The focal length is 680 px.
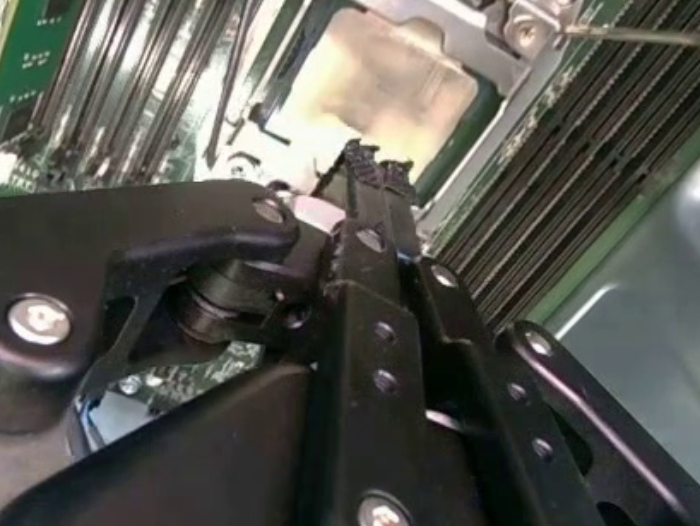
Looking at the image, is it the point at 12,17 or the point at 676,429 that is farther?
the point at 676,429

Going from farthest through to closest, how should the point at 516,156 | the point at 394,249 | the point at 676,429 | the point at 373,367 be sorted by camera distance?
the point at 516,156
the point at 676,429
the point at 394,249
the point at 373,367

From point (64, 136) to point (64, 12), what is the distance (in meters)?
0.038

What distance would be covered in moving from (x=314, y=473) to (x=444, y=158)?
0.436 feet

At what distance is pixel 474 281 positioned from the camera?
0.218m

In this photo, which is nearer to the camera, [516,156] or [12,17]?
[12,17]

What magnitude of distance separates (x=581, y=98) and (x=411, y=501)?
145mm

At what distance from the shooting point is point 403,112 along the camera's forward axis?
0.178 meters

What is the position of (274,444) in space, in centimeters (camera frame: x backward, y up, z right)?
(-7.4, -2.0, -0.8)

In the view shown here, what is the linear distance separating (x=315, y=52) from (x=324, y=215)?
56 mm

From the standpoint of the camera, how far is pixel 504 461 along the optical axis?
0.271 feet

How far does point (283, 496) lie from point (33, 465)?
25 millimetres

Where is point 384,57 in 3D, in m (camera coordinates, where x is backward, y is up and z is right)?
(-0.170, 0.052, 0.009)

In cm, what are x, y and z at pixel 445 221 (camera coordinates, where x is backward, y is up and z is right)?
(-20.4, 1.2, 2.8)

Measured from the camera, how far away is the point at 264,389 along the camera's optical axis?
81 mm

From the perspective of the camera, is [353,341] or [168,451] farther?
[353,341]

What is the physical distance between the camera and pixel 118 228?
88 mm

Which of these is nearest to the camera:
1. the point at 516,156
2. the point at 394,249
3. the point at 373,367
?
the point at 373,367

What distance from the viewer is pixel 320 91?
17.5 centimetres

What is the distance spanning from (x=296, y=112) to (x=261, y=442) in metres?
0.120

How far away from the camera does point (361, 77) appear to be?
17.3 centimetres

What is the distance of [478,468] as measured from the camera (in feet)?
0.285

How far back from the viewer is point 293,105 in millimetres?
177
